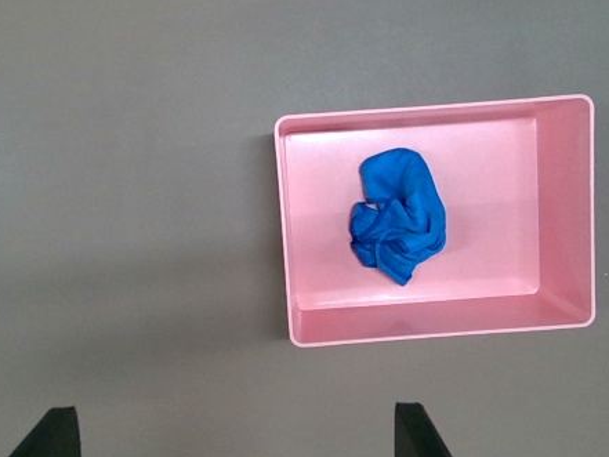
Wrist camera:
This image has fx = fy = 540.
[request] Hey, which is nearer the camera, the spot at pixel (66,443) or the spot at pixel (533,49)? Use a full sentence.
[reply] Weighing the spot at pixel (66,443) against the spot at pixel (533,49) for camera distance, the nearer is the spot at pixel (66,443).
[request] dist the spot at pixel (413,260) to the spot at pixel (131,249)? Use a full sentence.
[reply] Measured point to point, the spot at pixel (413,260) and the spot at pixel (131,249) are 335 mm apart.
[request] What depth would a depth sensor at the camera report for the spot at pixel (131,249)? Use a full sentence.
[reply] Relative to the camera, the spot at pixel (131,249) sits at a depth of 642 mm.
[request] How far does the camera sit from the spot at pixel (413,260)? Use a full sentence.
[reply] The spot at pixel (413,260) is at a depth of 615 mm.
[request] Depth of the spot at pixel (10,409) from the viewer? Use a full sentence.
[reply] The distance between the camera and the spot at pixel (10,409) comes out to 662 mm.
